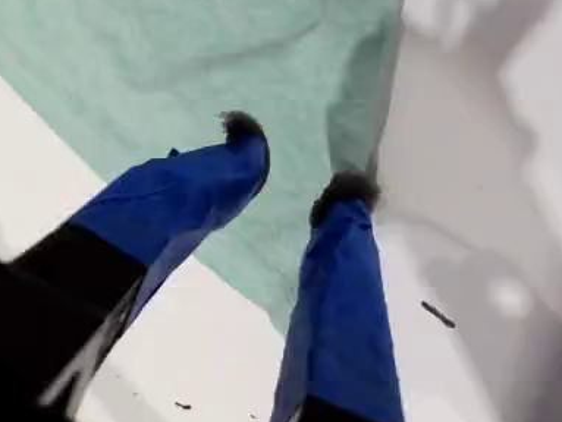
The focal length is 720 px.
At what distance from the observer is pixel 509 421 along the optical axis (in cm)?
26.5

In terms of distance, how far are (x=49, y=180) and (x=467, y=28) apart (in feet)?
0.759

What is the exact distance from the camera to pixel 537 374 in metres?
0.256

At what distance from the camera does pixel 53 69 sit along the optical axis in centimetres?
35.9

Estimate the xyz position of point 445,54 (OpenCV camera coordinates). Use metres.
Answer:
(0.058, -0.055, 0.253)

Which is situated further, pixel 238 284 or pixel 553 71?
pixel 238 284

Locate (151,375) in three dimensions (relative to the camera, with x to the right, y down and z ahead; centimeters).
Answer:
(-6.6, 8.4, 36.8)

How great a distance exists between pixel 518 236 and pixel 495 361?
4.9 cm

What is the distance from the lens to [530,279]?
0.824ft

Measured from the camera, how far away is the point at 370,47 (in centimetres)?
26.7

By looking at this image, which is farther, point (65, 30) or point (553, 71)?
point (65, 30)

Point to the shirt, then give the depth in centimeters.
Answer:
(217,6), 29.6 centimeters

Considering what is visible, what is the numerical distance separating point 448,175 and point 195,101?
11.7 cm

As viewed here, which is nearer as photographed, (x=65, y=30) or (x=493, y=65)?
(x=493, y=65)

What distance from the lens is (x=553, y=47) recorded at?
0.232 meters

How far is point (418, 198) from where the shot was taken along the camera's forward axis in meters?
0.269

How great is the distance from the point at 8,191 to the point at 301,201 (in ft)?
0.613

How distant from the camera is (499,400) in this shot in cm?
26.6
